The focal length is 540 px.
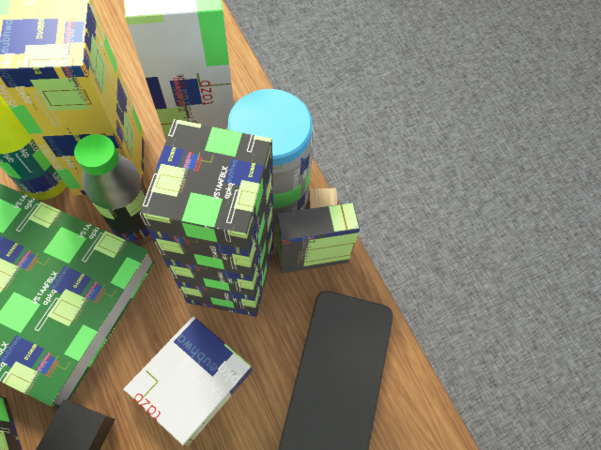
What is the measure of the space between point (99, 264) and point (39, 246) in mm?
59

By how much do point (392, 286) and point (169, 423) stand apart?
0.79 m

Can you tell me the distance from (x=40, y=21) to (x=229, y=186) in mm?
205

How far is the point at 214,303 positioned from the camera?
0.51m

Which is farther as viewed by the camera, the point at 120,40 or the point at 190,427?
the point at 120,40

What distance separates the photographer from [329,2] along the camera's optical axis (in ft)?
5.02

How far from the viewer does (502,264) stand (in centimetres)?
122.0

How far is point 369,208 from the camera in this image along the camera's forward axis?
126.6cm

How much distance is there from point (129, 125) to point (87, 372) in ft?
0.77

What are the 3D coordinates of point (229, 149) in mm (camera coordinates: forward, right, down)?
(368, -48, -51)

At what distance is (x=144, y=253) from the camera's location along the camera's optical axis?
517 mm

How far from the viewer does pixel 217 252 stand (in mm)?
383

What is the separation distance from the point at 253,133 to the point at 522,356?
36.48 inches

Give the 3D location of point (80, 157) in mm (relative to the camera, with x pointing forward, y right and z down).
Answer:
(428, -170, -53)

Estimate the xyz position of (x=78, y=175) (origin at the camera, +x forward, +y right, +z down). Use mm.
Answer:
(538, -216, -48)

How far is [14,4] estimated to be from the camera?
0.42 meters

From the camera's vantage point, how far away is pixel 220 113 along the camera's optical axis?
553 millimetres

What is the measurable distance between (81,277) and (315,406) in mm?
244

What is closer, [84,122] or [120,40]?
[84,122]

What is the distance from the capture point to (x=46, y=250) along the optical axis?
514 mm
